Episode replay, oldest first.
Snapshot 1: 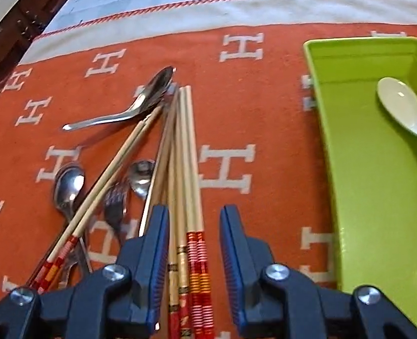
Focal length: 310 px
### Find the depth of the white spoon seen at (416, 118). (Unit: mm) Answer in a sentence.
The camera is 213 mm from the white spoon seen at (416, 118).

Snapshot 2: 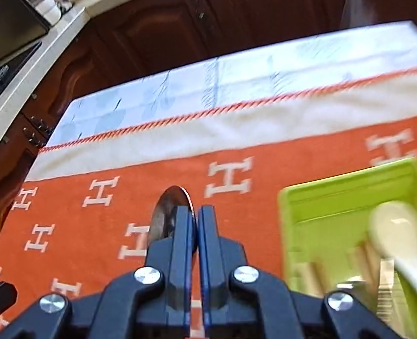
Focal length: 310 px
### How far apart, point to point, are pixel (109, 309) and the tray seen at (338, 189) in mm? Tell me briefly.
Around 207 mm, point to point.

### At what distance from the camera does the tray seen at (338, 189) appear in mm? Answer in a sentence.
It's roughly 230 mm from the lens.

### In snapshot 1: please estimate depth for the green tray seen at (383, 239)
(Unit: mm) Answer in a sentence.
The green tray seen at (383, 239) sits about 190 mm away.

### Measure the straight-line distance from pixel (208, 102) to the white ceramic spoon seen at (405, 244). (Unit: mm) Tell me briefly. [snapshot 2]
Somewhere around 312 mm.

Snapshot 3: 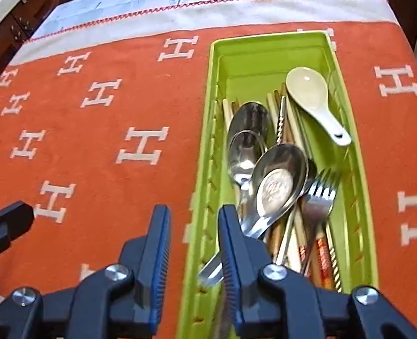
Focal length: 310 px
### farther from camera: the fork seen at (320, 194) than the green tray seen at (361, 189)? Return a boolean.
true

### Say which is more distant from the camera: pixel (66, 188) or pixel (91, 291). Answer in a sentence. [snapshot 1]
Pixel (66, 188) is farther.

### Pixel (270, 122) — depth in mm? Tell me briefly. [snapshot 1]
Looks like 261 mm.

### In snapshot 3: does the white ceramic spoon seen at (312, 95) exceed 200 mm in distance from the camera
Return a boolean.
true

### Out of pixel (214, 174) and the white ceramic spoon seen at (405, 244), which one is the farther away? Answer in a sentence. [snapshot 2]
I'd go with pixel (214, 174).

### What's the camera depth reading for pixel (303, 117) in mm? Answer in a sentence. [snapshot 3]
The camera is 269 mm from pixel (303, 117).

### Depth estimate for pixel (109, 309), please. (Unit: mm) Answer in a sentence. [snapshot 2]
I'd say 68 mm.

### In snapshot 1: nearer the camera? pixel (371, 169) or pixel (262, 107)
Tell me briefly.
Pixel (371, 169), by the look of it.

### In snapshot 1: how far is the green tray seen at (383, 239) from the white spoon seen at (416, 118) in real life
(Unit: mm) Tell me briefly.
Around 108 mm, point to point.

